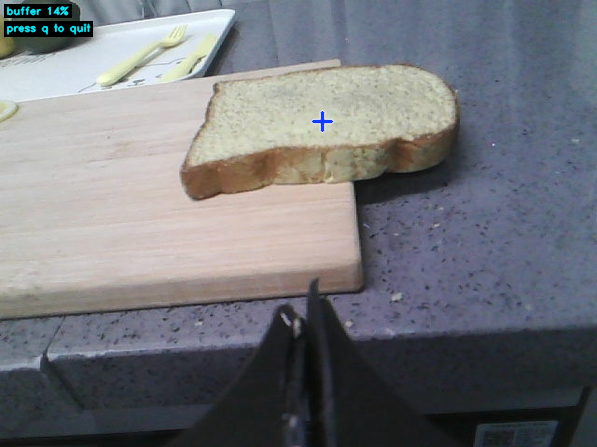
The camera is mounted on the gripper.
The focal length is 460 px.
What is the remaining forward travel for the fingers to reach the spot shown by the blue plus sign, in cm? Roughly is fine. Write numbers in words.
Fifteen centimetres
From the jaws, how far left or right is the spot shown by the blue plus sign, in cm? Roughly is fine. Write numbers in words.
One centimetre to the right
